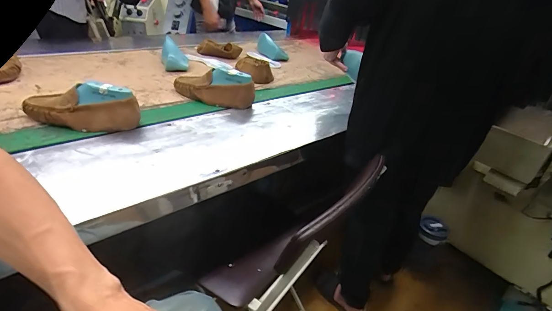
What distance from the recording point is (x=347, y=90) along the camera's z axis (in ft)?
4.052

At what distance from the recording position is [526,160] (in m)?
1.059

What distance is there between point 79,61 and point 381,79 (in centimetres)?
122.4

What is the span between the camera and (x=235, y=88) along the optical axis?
966 mm

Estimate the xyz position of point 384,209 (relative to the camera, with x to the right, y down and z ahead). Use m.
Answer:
(0.390, 0.192, 1.097)

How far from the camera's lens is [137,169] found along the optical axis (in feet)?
2.181

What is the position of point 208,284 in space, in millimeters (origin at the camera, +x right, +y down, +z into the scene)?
(-174, 329, 784)

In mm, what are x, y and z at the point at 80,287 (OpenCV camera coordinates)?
(-216, 146, 337)

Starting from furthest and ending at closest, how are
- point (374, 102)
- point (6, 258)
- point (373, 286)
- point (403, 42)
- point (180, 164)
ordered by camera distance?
1. point (373, 286)
2. point (374, 102)
3. point (180, 164)
4. point (403, 42)
5. point (6, 258)

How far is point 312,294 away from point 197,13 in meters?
1.967

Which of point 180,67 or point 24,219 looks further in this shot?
point 180,67

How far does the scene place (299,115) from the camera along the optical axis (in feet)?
3.255

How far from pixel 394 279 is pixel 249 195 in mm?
762

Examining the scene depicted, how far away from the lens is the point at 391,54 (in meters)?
0.554

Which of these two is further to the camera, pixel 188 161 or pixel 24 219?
pixel 188 161

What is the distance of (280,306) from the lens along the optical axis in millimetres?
1172

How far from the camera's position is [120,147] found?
72.8cm

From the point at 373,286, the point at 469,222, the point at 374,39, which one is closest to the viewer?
the point at 374,39

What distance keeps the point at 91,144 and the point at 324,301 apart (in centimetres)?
101.6

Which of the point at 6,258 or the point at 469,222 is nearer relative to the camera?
the point at 6,258

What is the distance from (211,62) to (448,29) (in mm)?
1113

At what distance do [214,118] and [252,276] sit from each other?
0.466m

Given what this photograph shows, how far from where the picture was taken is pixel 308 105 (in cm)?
106.0
